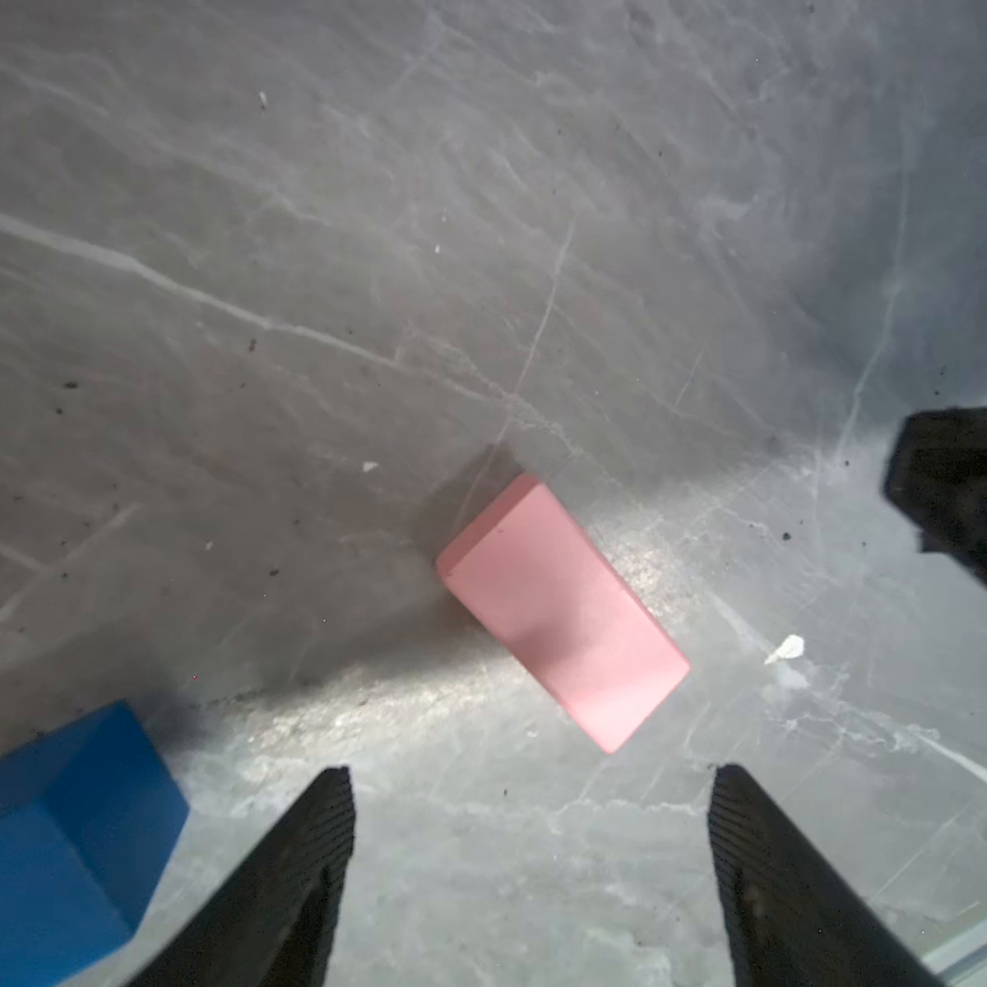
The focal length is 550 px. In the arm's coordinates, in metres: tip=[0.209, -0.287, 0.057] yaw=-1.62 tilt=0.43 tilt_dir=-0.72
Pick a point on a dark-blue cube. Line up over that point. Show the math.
Dark-blue cube: at (19, 882)
Spot straight below the gripper: (477, 678)
Error right in the image ≈ -0.080 m
Error up in the image ≈ -0.009 m
Image right, in the arm's axes = (cos(yaw), sin(yaw)) = (cos(-1.62), sin(-1.62)) = (-0.049, -0.999)
Image up, in the arm's axes = (-sin(yaw), cos(yaw)) = (0.999, -0.049)
Move = error right × image right + error up × image up = -0.080 × (-0.049, -0.999) + (-0.009) × (0.999, -0.049) = (-0.005, 0.080) m
Goal = tip + move = (0.209, -0.287) + (-0.005, 0.080) = (0.204, -0.207) m
Distance to move = √((-0.005)² + 0.080²) = 0.080 m
Lined up to begin with (within 0.02 m)? 0.080 ≥ 0.02, so no
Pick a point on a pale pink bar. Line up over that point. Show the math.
Pale pink bar: at (523, 567)
Spot straight below the gripper: (477, 678)
Error right in the image ≈ 0.008 m
Error up in the image ≈ 0.030 m
Image right, in the arm's axes = (cos(yaw), sin(yaw)) = (cos(-1.62), sin(-1.62)) = (-0.049, -0.999)
Image up, in the arm's axes = (-sin(yaw), cos(yaw)) = (0.999, -0.049)
Move = error right × image right + error up × image up = 0.008 × (-0.049, -0.999) + 0.030 × (0.999, -0.049) = (0.030, -0.009) m
Goal = tip + move = (0.209, -0.287) + (0.030, -0.009) = (0.239, -0.296) m
Distance to move = √(0.030² + (-0.009)²) = 0.031 m
Lined up to begin with (within 0.02 m)? 0.031 ≥ 0.02, so no
